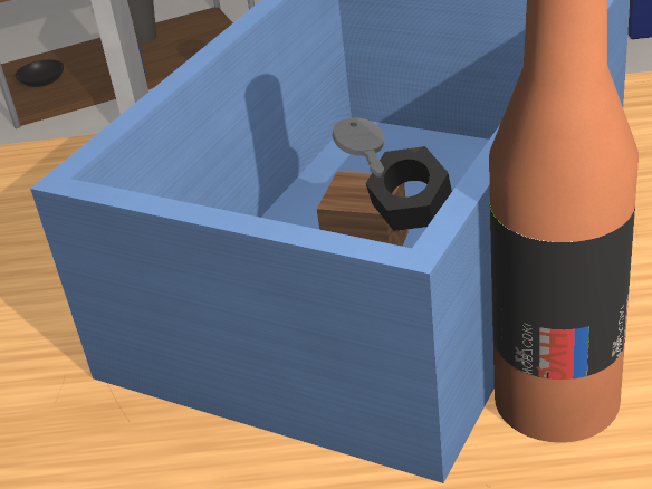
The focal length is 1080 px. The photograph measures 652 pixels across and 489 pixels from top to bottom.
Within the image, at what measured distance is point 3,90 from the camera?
209.6 cm

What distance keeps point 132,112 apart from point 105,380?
14.0cm

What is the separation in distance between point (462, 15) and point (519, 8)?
38 mm

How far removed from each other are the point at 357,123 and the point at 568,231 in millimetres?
199

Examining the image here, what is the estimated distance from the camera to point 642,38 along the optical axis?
7.091 feet

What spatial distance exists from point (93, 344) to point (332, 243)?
0.570 feet

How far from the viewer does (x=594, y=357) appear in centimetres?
46.8

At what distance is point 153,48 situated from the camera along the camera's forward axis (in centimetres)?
234.0

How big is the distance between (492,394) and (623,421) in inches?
2.50

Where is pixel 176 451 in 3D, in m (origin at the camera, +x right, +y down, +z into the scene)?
(-0.072, 0.100, 0.520)

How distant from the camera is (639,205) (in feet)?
2.108

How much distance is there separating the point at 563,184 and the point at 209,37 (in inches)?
79.32

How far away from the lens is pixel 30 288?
64.3 cm

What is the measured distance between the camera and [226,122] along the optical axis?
616 mm

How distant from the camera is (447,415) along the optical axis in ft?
1.542

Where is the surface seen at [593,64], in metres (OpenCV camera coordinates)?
(0.100, -0.067, 0.403)

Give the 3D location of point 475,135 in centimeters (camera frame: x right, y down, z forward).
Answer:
(10.0, -7.3, 72.2)

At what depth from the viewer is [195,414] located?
53.9 centimetres
